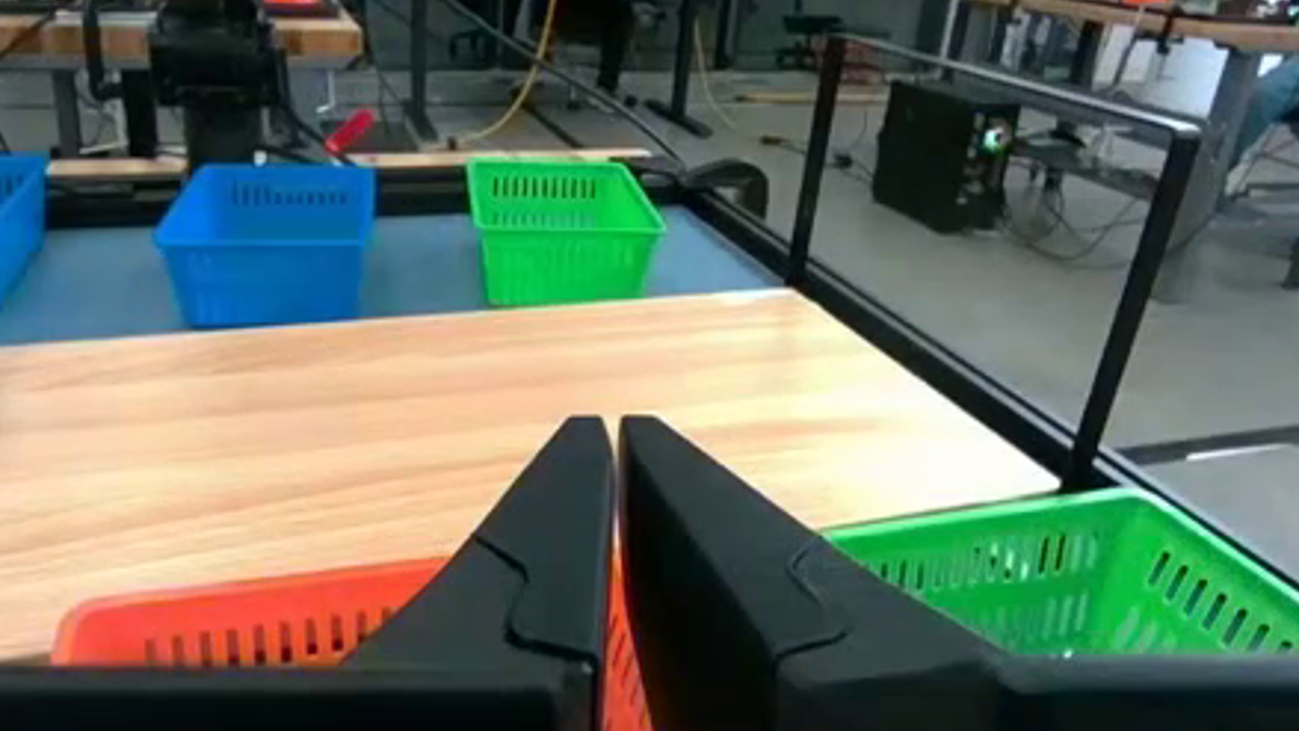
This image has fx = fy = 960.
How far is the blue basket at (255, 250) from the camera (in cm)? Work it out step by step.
Real size: about 11.7 cm
Edge pixels: (158, 247), (365, 247)
Apparent size = 365 - 158 = 207 px
Depth = focal length * real size / apparent size = 960 * 11.7 / 207 = 54.3 cm
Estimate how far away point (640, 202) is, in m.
0.662
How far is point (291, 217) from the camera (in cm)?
70.9
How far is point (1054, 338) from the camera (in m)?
3.026
